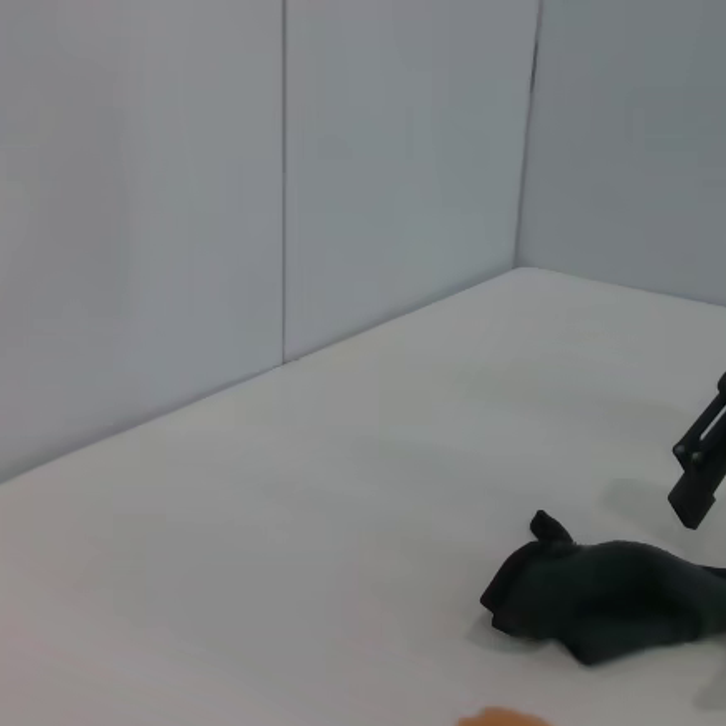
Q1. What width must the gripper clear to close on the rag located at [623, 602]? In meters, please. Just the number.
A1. 0.058

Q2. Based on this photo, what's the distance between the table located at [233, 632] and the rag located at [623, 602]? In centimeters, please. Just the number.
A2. 18.2

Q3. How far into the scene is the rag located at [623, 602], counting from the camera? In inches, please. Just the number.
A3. 18.8

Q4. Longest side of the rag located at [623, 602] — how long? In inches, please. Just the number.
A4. 4.4

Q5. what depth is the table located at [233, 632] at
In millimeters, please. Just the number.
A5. 469

